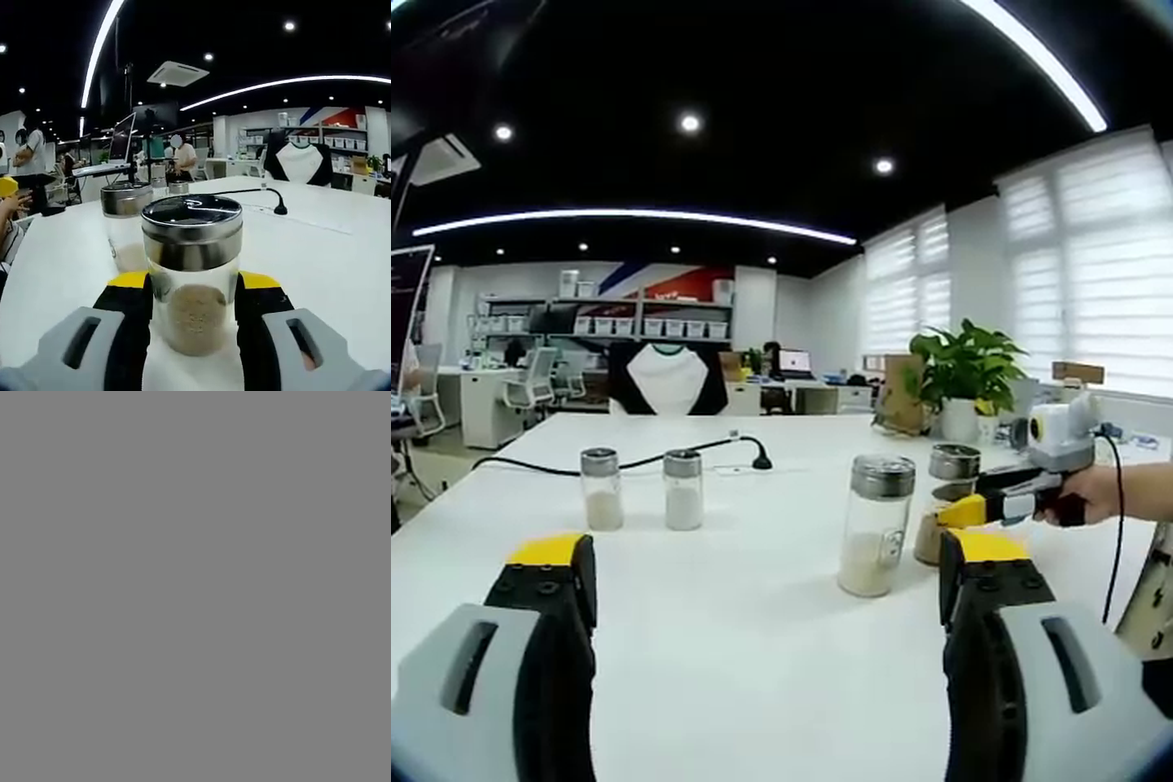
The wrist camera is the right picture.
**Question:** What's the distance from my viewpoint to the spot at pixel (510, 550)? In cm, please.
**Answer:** 23.6

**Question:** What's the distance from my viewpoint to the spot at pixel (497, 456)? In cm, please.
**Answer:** 45.3

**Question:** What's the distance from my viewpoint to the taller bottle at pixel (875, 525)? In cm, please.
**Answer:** 24.9

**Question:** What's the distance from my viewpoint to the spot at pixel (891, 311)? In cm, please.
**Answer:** 376.2

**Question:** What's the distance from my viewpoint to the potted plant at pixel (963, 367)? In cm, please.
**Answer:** 84.4

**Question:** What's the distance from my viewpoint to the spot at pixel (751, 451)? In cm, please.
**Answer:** 73.0

